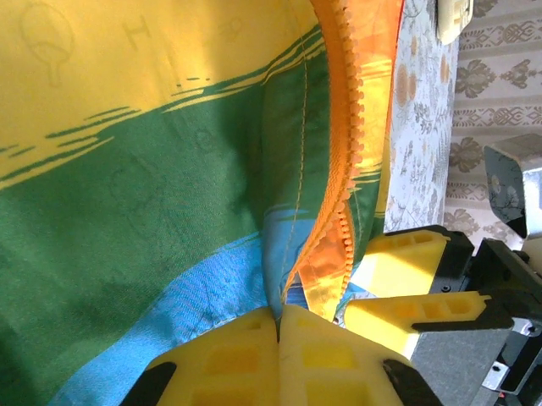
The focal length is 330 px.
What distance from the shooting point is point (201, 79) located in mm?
99

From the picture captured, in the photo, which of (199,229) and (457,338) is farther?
(457,338)

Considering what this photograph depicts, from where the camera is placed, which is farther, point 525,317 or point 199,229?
point 525,317

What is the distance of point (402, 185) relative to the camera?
34.9 centimetres

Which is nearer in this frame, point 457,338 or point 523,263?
point 457,338

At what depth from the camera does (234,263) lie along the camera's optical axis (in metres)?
0.114

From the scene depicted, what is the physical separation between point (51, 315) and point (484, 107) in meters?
0.715

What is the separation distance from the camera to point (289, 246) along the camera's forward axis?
106 millimetres

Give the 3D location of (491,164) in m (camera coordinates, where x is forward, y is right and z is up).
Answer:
(0.172, 0.115, 0.021)

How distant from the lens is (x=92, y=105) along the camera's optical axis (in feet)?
0.253

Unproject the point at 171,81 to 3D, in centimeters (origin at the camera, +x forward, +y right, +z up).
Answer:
(9.1, -2.8, 3.4)

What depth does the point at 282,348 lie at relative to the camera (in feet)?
0.225

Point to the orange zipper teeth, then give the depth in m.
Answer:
[348, 169], 0.128 m

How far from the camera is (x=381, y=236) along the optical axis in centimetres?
21.1

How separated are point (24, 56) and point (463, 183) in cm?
71.2

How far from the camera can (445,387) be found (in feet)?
0.485

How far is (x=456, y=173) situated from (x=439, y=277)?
0.523m

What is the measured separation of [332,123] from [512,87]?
62.6cm
